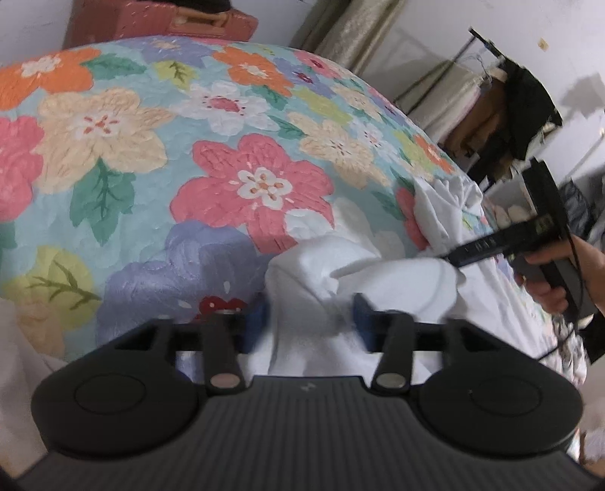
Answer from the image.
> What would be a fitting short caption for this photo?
Gripper over white cloth on a flowery bed
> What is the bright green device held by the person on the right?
The held device is black, not green
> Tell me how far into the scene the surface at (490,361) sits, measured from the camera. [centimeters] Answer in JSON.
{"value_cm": 6.0}
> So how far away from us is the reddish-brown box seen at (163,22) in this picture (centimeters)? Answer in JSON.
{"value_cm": 35.9}
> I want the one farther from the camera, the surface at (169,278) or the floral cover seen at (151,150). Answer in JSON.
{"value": "floral cover seen at (151,150)"}
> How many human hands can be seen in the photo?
One
